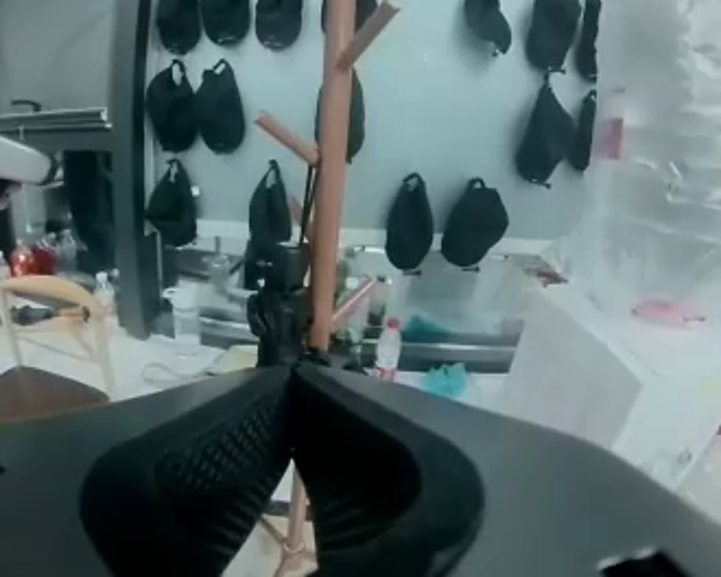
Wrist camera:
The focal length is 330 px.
If I drew a straight line from the umbrella at (274, 298) to the coat stand at (344, 36), how long would it be? The actual distance between the umbrella at (274, 298) and the coat stand at (344, 36) is close to 0.308 metres.
Report the depth value at the coat stand at (344, 36). The coat stand at (344, 36) has a depth from the camera of 0.285 metres.
Looking at this photo, is point (595, 195) or the umbrella at (274, 298) farther from where the picture was taken? In terms of distance to the camera, between point (595, 195) and the umbrella at (274, 298) the larger belongs to point (595, 195).
Quick check: how far is point (486, 171) from point (60, 385)? The segment joining point (486, 171) and point (60, 385) has a length of 1.316 metres.
